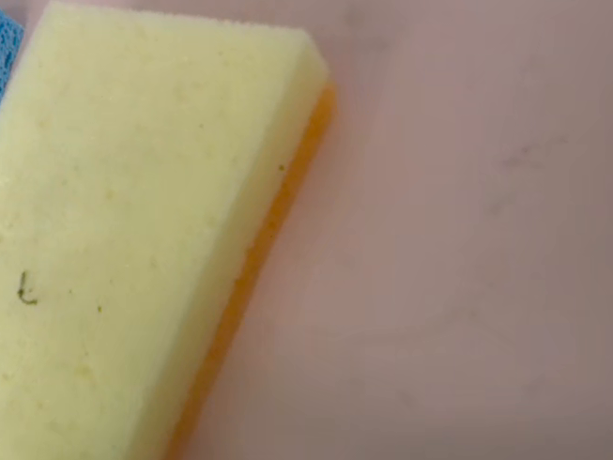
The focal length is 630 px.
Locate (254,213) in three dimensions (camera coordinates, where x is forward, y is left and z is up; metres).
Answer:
(0.113, 0.010, 0.003)

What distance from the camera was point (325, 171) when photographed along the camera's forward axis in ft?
0.41

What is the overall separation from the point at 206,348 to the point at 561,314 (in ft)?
0.17

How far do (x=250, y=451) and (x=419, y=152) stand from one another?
0.06 m

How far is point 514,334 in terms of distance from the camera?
0.11 m

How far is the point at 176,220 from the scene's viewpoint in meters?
0.11

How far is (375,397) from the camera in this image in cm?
11.2

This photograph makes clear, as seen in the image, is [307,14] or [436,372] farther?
[307,14]

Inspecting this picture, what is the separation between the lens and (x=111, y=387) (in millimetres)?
105

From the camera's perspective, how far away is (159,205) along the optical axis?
113mm

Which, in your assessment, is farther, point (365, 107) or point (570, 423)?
point (365, 107)

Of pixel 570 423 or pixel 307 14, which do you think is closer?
pixel 570 423

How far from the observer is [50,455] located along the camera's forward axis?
105 millimetres

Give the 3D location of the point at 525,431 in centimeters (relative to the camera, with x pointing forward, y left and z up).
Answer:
(10.4, -2.8, -2.6)

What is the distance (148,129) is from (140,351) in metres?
0.04

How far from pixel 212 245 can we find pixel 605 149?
6.0cm

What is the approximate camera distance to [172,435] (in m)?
0.11

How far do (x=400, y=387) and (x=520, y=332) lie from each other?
0.02m

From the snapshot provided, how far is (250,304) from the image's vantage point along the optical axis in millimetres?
123

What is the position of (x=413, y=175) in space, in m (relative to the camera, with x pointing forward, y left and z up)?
(0.121, -0.017, 0.009)

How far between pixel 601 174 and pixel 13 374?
0.10 m
